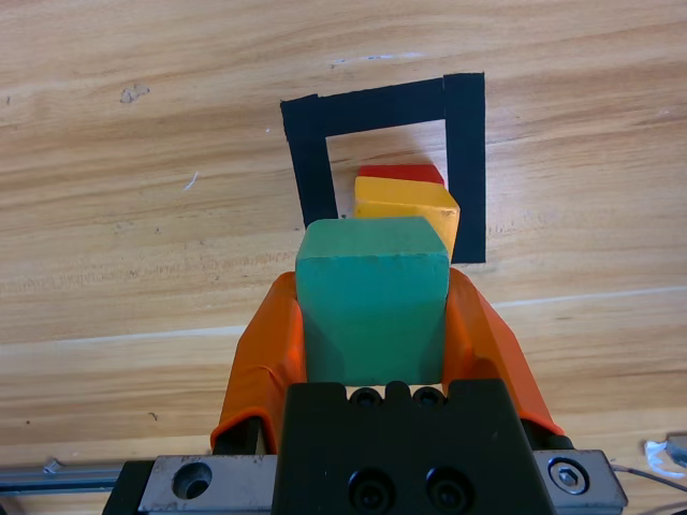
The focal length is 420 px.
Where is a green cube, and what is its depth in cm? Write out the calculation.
Position in the image: (373, 311)
Edge pixels: (299, 303), (446, 300)
Size in the image = sqrt((446 - 299)**2 + (303 - 300)**2) = 147 px
Physical size ~ 4.2 cm
Depth = focal length * physical size / size in the image = 420 * 4.2 / 147 = 12.0 cm
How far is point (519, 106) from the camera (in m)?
0.210
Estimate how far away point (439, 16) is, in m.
0.196
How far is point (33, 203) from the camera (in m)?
0.249
